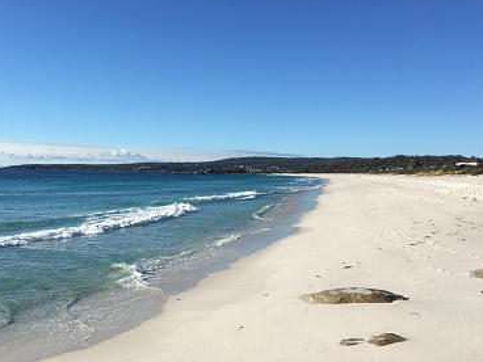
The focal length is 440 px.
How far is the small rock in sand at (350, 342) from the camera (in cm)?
679.5
